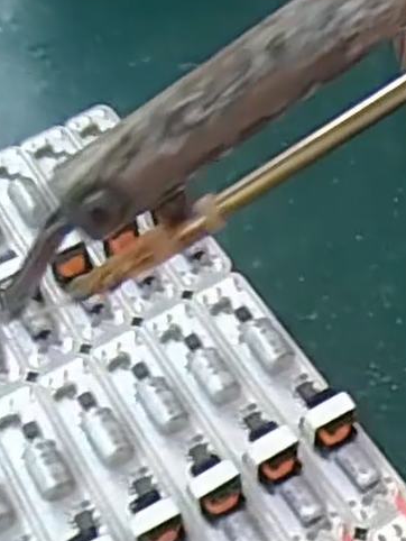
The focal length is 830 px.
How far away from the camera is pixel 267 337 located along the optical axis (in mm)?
200

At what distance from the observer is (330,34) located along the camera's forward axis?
12.4 cm

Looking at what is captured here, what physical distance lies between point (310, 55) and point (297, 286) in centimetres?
10.2

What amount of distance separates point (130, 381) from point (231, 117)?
0.095m

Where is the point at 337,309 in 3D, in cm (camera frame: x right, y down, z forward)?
(3.5, 1.0, 21.6)

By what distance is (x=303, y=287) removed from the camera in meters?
0.220

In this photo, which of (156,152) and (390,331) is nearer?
(156,152)

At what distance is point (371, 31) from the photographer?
0.125 meters

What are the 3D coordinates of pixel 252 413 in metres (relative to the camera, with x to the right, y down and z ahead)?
(0.012, 0.034, 0.197)

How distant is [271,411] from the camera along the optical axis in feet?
0.648

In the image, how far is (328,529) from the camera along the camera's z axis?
0.589 ft

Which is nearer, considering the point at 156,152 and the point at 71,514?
the point at 156,152

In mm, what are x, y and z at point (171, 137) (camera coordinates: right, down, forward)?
(-5, -20, 127)

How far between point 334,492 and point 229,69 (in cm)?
10.3

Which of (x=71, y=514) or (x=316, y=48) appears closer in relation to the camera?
(x=316, y=48)

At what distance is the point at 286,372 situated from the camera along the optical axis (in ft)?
0.666

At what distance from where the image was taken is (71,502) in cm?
18.7

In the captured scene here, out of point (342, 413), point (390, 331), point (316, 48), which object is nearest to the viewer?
point (316, 48)

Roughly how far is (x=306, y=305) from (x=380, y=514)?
0.059 meters

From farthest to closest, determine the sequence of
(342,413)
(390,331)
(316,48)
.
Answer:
(390,331)
(342,413)
(316,48)

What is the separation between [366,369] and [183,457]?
0.051m

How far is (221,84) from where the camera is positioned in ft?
0.414
